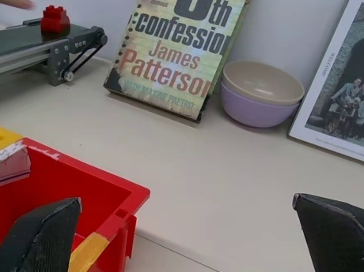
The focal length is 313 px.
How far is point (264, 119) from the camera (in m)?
0.51
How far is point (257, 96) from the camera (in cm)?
48.5
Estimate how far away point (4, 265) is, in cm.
6.2
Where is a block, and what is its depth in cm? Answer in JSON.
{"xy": [54, 18], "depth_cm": 53.3}
